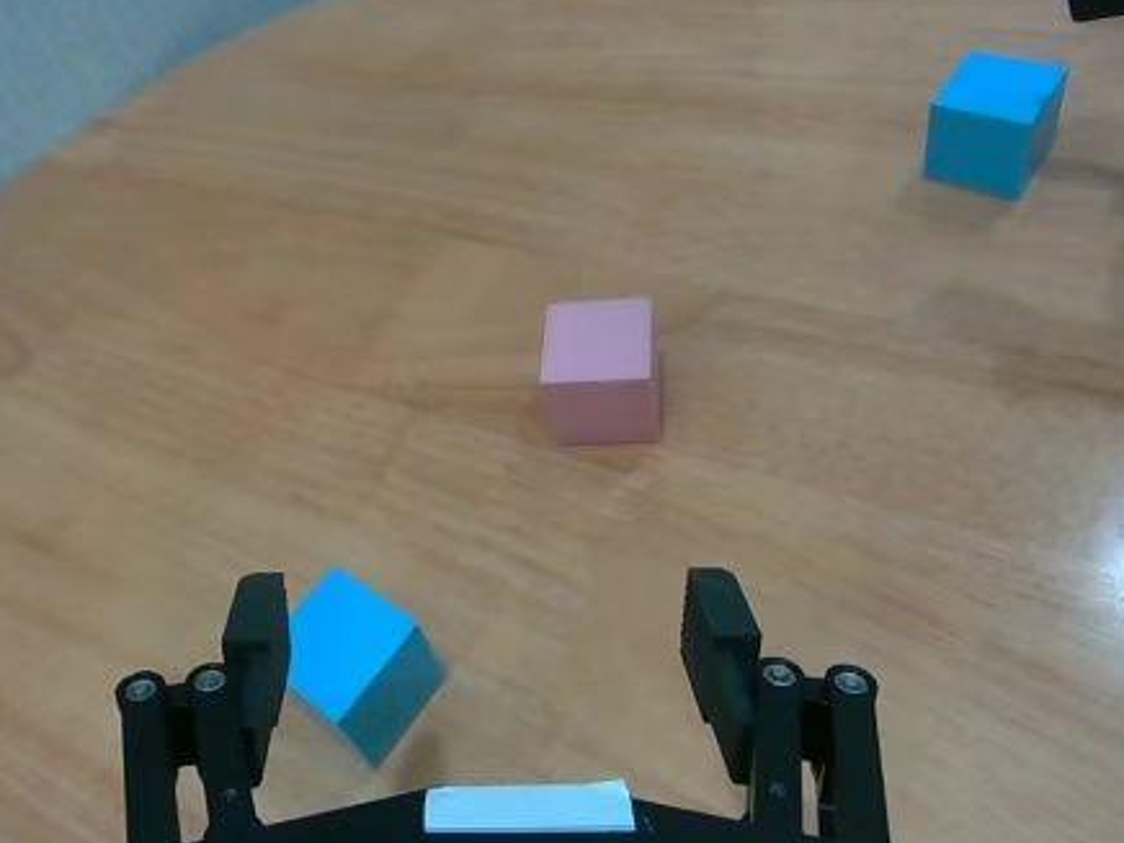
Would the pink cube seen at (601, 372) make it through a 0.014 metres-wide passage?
No
